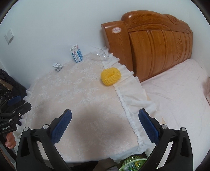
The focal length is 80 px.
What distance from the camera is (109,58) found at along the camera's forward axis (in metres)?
0.432

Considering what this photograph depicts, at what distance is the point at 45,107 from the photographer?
32.2 centimetres

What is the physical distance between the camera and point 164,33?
1.409ft

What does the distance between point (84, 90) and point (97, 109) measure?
0.111 metres

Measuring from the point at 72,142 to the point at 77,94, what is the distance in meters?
0.195

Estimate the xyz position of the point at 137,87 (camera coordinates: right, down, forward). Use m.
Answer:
(0.118, 0.005, 0.276)

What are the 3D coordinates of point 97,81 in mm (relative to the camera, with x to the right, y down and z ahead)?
(-35, -18, 354)

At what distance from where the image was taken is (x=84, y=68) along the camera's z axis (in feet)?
1.434

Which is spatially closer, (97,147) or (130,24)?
(97,147)

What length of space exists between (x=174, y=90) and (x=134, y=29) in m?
0.602

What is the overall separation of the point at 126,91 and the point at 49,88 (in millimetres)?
421

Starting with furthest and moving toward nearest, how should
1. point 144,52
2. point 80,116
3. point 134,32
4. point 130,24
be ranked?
point 144,52
point 134,32
point 130,24
point 80,116

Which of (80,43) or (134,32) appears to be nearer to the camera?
(134,32)

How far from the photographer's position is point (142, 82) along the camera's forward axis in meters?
0.659

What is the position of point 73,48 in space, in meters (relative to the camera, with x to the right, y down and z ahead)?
(-0.185, -0.220, 0.420)

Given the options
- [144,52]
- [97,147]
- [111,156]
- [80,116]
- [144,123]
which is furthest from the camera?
[144,52]

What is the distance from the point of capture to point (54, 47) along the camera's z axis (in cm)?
42.2

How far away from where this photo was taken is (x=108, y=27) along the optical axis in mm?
368

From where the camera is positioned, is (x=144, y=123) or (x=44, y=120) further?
(x=44, y=120)

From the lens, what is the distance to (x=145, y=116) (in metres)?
0.082

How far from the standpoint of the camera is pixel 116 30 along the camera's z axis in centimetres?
38.5

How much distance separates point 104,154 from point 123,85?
24.3cm

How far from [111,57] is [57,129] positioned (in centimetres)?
42.9
